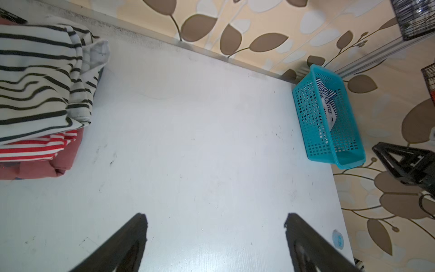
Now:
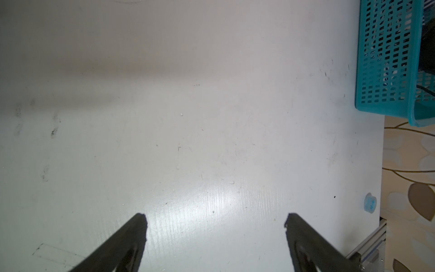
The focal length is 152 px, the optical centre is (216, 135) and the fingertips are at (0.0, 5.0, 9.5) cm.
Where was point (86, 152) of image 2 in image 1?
[126, 176]
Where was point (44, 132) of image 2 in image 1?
[107, 162]
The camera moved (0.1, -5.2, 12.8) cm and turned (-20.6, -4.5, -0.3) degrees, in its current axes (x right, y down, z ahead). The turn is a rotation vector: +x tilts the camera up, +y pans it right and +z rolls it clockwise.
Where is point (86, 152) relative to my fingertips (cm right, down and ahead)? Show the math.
In image 1: (126, 176)
Lens distortion: small
Corrected for the turn = (126, 176) rotated by (20.6, 4.5, 0.3) degrees = (144, 119)
Parallax in x = 144 - 86 = 58 px
Pixels from centre = 144 - 216 = -72 px
Depth = (focal length × move right - pixels from centre × move ahead) / parallax = (152 × 0.1 - (-72) × 12.8) / 58 = (15.2 - (-921.6)) / 58 = 936.8 / 58 = 16.2 cm
Right of the camera = (x - centre x) × depth / focal length = (86 - 216) × 16.2 / 152 = -13.9 cm
Down from the camera = (y - centre y) × depth / focal length = (152 - 135) × 16.2 / 152 = 1.8 cm
From the fingertips = (right, down, depth) - fingertips = (-13.9, 1.8, 16.2) - (0.0, 5.0, 9.5) = (-13.9, -3.2, 6.7) cm
Is that point where the fingertips would close? no
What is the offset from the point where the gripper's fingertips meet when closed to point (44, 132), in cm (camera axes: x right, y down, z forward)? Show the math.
In image 1: (107, 162)
Lens distortion: small
Corrected for the turn = (107, 162) rotated by (20.6, 4.5, 0.3) degrees = (124, 106)
Parallax in x = 124 - 44 = 80 px
Pixels from centre = 124 - 216 = -92 px
Depth = (focal length × move right - pixels from centre × move ahead) / parallax = (152 × 0.1 - (-92) × 12.8) / 80 = (15.2 - (-1177.6)) / 80 = 1192.8 / 80 = 14.9 cm
Right of the camera = (x - centre x) × depth / focal length = (44 - 216) × 14.9 / 152 = -16.9 cm
Down from the camera = (y - centre y) × depth / focal length = (132 - 135) × 14.9 / 152 = -0.3 cm
From the fingertips = (right, down, depth) - fingertips = (-16.9, -0.3, 14.9) - (0.0, 5.0, 9.5) = (-16.9, -5.3, 5.4) cm
Is that point where the fingertips would close? no
